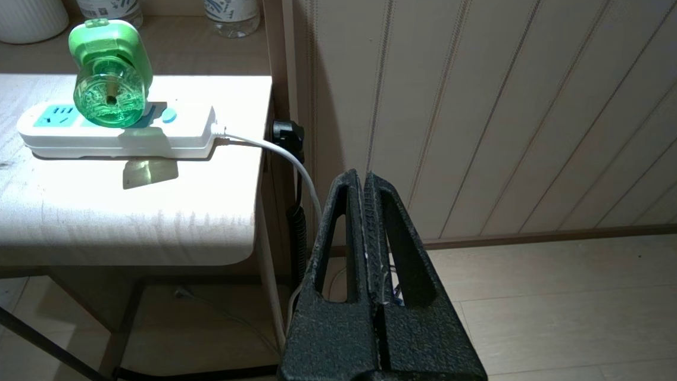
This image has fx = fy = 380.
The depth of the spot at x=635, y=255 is 1177mm.
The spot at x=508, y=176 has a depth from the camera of 896mm.
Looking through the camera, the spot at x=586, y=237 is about 1200mm away.
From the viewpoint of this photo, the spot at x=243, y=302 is 1077mm away.
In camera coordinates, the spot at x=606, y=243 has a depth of 1205mm.
